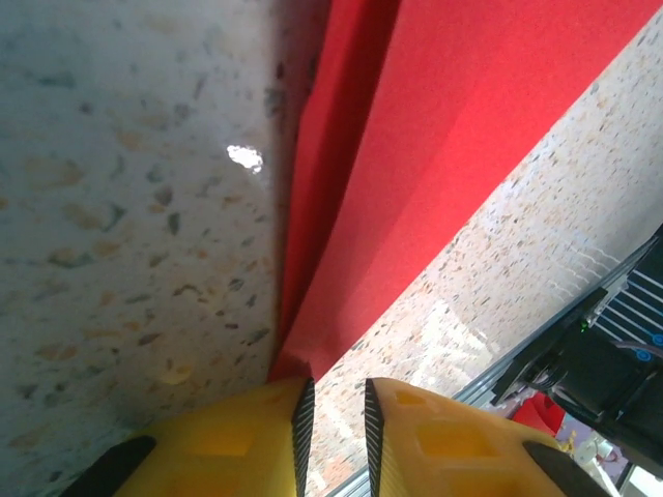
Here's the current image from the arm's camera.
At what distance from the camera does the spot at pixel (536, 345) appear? 34 centimeters
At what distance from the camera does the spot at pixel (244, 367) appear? 7 centimeters
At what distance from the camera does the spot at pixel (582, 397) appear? 36 centimeters
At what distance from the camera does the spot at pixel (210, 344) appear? 6 centimeters
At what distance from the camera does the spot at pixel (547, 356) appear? 38 centimeters
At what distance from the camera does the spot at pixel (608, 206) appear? 21 centimeters
